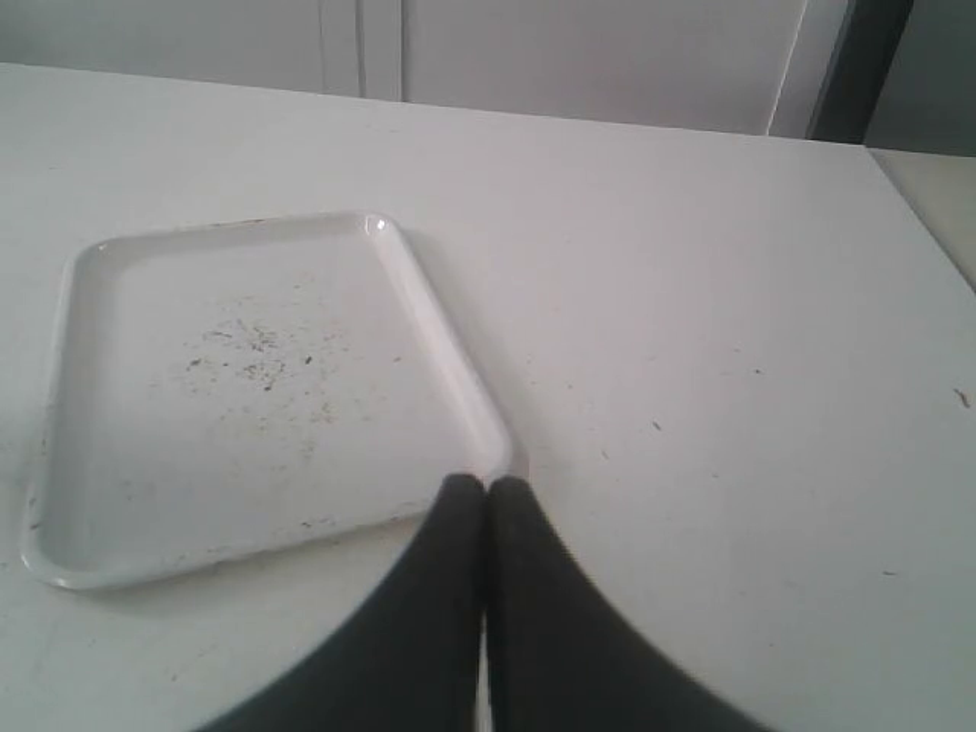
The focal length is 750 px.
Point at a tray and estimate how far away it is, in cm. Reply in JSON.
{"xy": [93, 502], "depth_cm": 31.7}
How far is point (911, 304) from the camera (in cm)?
46.3
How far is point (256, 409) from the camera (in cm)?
36.5
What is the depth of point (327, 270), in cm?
46.5
